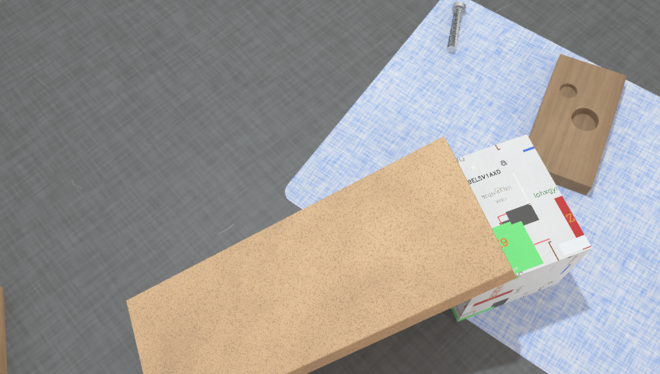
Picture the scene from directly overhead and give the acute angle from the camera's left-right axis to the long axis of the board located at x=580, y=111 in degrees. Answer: 66 deg
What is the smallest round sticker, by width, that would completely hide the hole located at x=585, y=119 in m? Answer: 0.02 meters
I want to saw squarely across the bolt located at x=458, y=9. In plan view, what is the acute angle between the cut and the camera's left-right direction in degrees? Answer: 17 deg
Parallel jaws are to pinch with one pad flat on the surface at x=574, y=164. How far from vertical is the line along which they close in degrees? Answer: 0 deg
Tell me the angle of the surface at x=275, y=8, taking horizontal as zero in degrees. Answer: 0 deg
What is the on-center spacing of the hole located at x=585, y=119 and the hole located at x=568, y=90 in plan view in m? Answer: 0.03 meters
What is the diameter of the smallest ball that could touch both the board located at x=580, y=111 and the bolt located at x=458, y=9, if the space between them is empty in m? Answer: 0.08 meters
